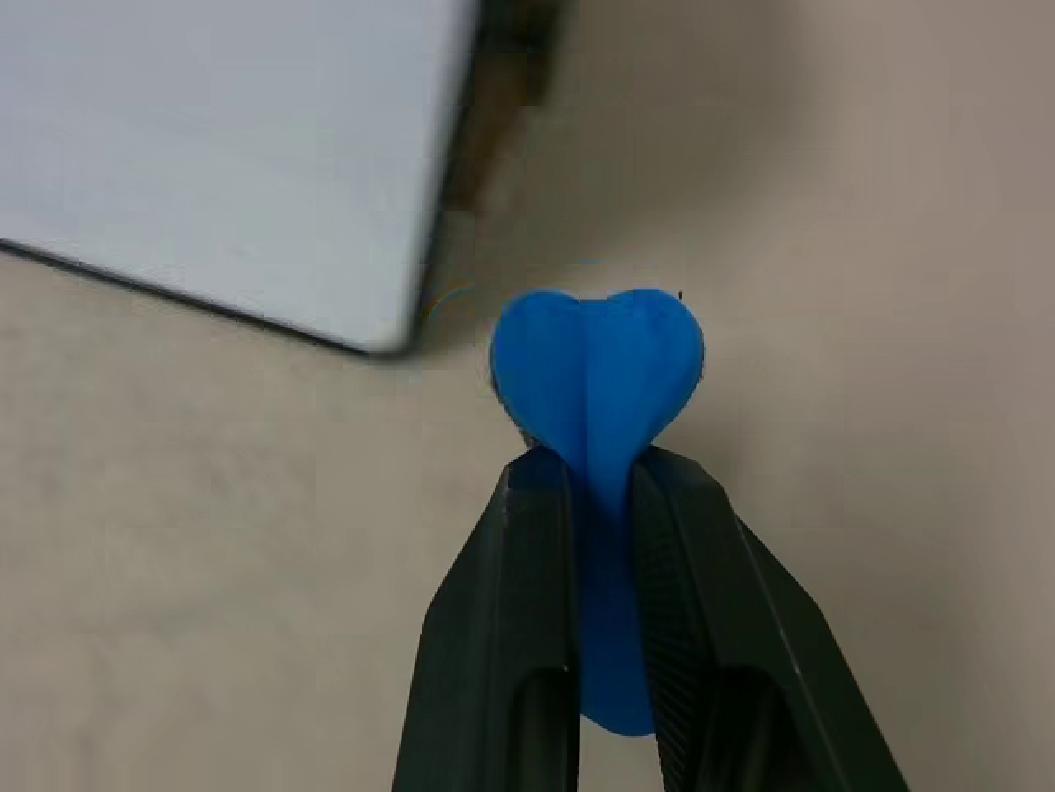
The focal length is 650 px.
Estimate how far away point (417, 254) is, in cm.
14.2
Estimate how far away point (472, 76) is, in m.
0.12
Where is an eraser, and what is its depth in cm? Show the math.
Pixel: (597, 372)
Edge pixels: (595, 301), (595, 721)
Apparent size = 721 - 301 = 420 px
Actual size: about 6.2 cm
Depth = focal length * actual size / apparent size = 650 * 6.2 / 420 = 9.6 cm
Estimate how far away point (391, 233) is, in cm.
14.0
